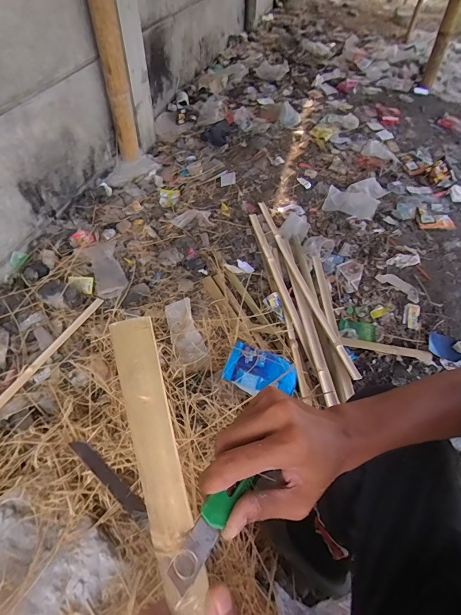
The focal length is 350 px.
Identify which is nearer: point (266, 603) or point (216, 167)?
point (266, 603)

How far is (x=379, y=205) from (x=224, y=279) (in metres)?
0.73

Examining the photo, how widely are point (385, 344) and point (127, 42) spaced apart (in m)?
1.53

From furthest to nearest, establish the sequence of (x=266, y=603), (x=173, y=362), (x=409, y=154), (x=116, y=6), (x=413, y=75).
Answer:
(x=413, y=75), (x=409, y=154), (x=116, y=6), (x=173, y=362), (x=266, y=603)

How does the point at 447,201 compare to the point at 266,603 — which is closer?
the point at 266,603

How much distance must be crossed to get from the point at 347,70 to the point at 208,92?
898 mm

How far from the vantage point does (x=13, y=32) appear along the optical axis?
3.285ft

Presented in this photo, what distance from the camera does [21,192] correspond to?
1.19 metres

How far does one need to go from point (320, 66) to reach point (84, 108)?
1743 millimetres

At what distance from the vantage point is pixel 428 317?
111.9cm

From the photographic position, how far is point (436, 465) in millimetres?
405

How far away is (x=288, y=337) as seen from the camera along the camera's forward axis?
105.5cm

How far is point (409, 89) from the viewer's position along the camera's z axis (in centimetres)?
205.8

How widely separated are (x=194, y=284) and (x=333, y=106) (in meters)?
1.45

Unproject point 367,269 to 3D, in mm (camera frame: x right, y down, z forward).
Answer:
(499, -139, 1262)

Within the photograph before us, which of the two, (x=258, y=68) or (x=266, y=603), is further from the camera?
(x=258, y=68)

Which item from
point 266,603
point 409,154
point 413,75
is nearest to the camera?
point 266,603

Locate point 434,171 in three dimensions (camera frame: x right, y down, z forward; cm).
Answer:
(87.0, -58.3, 148.0)

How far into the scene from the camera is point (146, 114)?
5.439 ft

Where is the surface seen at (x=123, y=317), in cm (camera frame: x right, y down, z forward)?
(-33.6, 3.0, 108.6)

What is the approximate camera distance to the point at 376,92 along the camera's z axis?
80.22 inches

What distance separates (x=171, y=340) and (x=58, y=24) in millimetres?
1114

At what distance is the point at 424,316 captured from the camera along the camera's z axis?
1.12 meters
